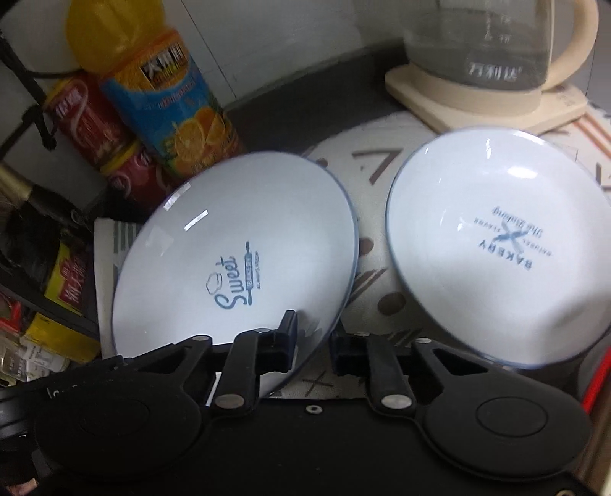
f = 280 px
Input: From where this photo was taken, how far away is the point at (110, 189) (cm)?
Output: 24.9 centimetres
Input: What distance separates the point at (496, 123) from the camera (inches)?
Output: 7.5 inches
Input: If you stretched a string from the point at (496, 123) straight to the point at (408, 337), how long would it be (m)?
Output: 0.194 metres
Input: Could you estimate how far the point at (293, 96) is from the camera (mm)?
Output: 290 millimetres
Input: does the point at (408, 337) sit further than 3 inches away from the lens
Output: Yes
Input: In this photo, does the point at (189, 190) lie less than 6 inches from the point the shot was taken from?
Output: No
